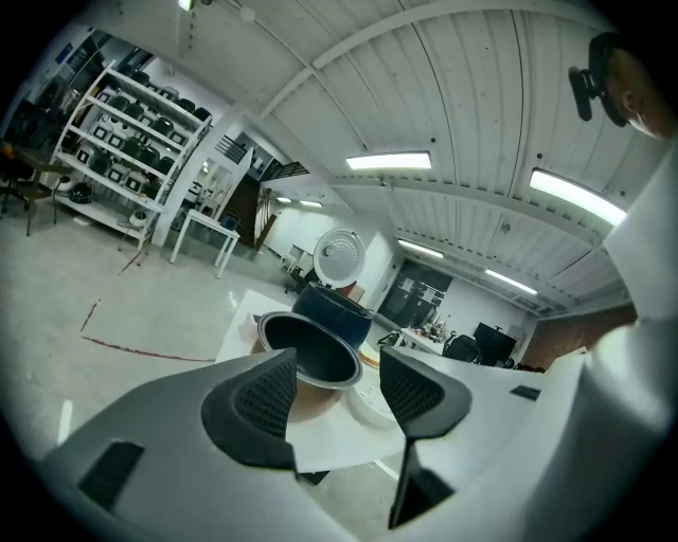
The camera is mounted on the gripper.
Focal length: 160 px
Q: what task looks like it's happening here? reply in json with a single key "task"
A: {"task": "moving the inner pot into or out of a rice cooker"}
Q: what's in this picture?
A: a fisheye view past two black-padded gripper jaws shows a pot held near a dark rice cooker with its lid up on a white table, in a big workshop-like room with shelves and ceiling lights.
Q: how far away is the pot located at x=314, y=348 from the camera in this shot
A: 0.39 m.
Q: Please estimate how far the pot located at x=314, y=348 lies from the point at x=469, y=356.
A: 2.82 m.
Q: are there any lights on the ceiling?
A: yes, there are several bright rectangular lights up there.
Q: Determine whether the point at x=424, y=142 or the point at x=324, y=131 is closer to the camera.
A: The point at x=424, y=142.
